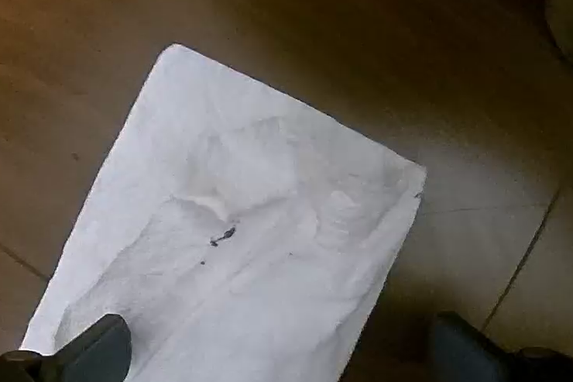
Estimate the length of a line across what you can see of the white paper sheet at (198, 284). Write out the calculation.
Actual size: about 8.5 cm
Endpoints: (75, 226), (348, 356)
Size in pixels = sqrt((348 - 75)^2 + (356 - 226)^2) = 302 px
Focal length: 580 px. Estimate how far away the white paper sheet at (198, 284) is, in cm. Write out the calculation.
Distance = focal length * actual size / size in pixels = 580 * 8.5 / 302 = 16.3 cm
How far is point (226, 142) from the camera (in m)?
0.159
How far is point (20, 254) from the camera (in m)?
0.158
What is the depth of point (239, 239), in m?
0.157
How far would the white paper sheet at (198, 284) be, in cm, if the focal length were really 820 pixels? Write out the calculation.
Distance = focal length * actual size / size in pixels = 820 * 8.5 / 302 = 23.1 cm
